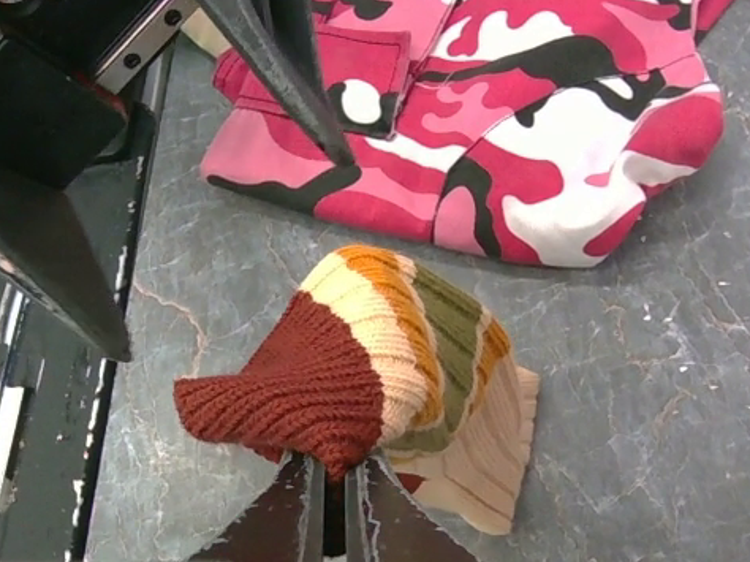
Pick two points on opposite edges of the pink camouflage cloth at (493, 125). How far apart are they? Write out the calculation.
Actual size ≈ 26.6 cm
Edge pixels: (222, 125), (722, 125)
Size in the image = 722 - 222 = 500 px
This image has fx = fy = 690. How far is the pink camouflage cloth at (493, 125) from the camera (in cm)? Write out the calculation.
Distance = focal length × actual size / size in the image = 690 × 26.6 / 500 = 36.7 cm
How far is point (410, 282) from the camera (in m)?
0.17
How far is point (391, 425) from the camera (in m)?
0.13
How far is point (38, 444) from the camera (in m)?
0.37
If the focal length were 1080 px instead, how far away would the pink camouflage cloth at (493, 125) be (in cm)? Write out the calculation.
Distance = focal length × actual size / size in the image = 1080 × 26.6 / 500 = 57.5 cm
